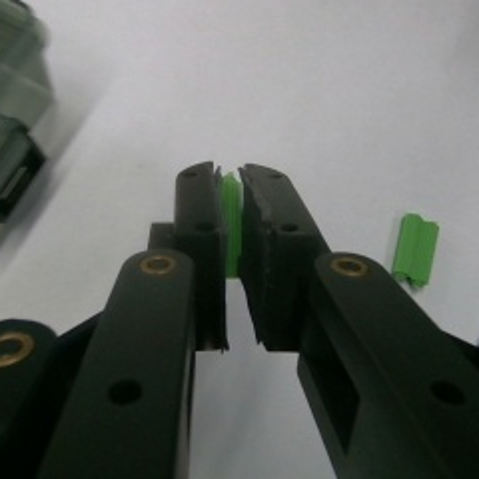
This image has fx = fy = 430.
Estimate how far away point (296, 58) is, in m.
0.177
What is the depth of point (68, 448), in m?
0.046
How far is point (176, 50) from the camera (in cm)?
17.0
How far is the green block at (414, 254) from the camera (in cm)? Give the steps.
Real span: about 2.5 cm
Edges: (409, 283), (421, 218)
Span in the image = sqrt((421 - 409)^2 + (283 - 218)^2) = 66 px
Depth = focal length * real span / span in the image = 430 * 2.5 / 66 = 16.3 cm
